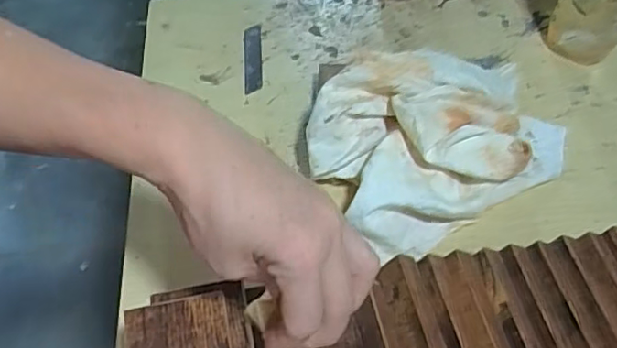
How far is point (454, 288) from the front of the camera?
0.403 m

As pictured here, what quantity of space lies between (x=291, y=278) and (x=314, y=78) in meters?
0.337

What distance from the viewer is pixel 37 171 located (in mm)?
1595

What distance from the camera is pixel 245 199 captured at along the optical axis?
0.979 ft

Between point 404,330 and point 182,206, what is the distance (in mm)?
175

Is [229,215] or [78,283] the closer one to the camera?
[229,215]

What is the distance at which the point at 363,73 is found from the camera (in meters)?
0.503

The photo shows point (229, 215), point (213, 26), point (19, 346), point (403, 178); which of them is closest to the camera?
point (229, 215)

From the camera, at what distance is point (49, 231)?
5.033ft

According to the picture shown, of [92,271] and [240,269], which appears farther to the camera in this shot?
[92,271]

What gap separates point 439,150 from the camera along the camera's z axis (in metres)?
0.468

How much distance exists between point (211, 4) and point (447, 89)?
0.305 m

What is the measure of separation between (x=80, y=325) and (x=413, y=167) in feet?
3.896

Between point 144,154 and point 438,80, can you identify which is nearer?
point 144,154

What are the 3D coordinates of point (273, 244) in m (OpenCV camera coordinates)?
(-0.017, 0.034, 0.295)

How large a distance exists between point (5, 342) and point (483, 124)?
1405 mm

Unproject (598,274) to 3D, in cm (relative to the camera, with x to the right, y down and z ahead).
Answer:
(19.5, 6.7, 40.8)

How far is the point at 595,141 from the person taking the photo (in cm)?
54.9

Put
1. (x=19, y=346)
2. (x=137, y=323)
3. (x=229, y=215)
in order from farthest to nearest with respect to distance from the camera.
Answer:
(x=19, y=346) > (x=137, y=323) > (x=229, y=215)

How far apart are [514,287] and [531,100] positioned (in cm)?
23.4

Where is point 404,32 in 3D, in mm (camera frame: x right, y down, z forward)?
(101, -150, 642)

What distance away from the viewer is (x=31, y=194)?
1.574 m

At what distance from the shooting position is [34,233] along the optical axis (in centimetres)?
154.5
